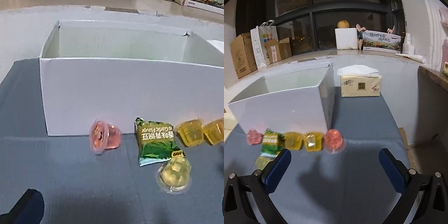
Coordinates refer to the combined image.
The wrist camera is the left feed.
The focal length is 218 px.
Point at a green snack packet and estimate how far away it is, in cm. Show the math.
Pixel: (156, 143)
Edge pixels: (155, 121), (159, 162)
Apparent size = √((159 − 155)² + (162 − 121)²) = 41 px
Physical size ≈ 5.7 cm
Distance from the camera = focal length × physical size / apparent size = 218 × 5.7 / 41 = 30.3 cm
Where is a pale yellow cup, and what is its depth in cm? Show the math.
Pixel: (174, 175)
Edge pixels: (163, 186), (190, 163)
Apparent size = √((190 − 163)² + (186 − 163)²) = 35 px
Physical size ≈ 4.3 cm
Distance from the camera = focal length × physical size / apparent size = 218 × 4.3 / 35 = 26.8 cm
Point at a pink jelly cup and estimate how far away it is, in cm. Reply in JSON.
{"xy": [104, 136], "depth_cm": 27.5}
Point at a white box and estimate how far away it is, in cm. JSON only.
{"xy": [135, 99], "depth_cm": 28.6}
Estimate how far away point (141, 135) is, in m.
0.295
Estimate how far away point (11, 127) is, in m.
0.298
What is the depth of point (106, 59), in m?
0.239
